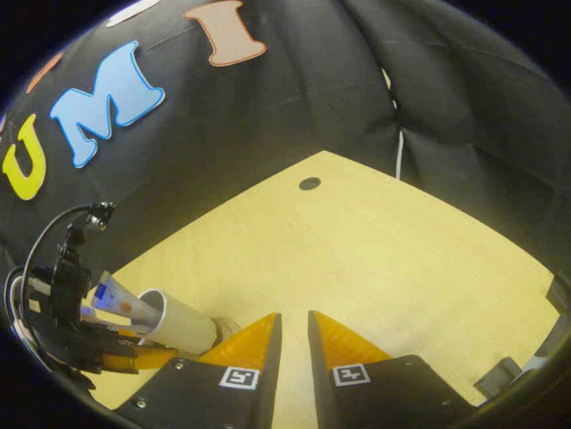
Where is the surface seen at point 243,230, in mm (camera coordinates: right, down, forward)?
(-90, 40, 445)

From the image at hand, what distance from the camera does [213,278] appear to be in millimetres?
353

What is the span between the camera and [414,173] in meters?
0.56

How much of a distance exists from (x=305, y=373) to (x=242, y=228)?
349 millimetres

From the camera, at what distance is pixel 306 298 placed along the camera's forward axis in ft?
0.84

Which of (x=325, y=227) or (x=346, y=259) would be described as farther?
(x=325, y=227)

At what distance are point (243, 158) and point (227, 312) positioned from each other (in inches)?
17.39

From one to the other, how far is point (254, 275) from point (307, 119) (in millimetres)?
498

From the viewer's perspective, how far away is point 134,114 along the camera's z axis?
0.36 meters

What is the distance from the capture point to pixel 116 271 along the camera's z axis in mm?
552

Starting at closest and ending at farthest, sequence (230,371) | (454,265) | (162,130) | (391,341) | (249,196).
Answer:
1. (230,371)
2. (391,341)
3. (454,265)
4. (162,130)
5. (249,196)

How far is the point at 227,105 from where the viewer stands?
0.45 metres

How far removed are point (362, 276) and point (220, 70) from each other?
1.905 ft

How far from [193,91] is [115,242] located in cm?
55.2

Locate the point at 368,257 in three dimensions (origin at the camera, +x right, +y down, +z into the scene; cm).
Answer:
(11.8, 6.9, 27.5)

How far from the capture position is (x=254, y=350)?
0.09 m

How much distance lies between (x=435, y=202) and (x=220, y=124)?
1.708 ft

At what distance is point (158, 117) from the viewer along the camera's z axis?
39.3 centimetres

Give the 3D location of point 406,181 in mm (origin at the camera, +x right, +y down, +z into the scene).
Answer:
(407, -132, 624)

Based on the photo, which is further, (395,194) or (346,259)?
(395,194)

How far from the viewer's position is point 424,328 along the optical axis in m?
0.16

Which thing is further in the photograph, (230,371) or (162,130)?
(162,130)

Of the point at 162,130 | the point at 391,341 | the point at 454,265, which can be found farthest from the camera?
the point at 162,130
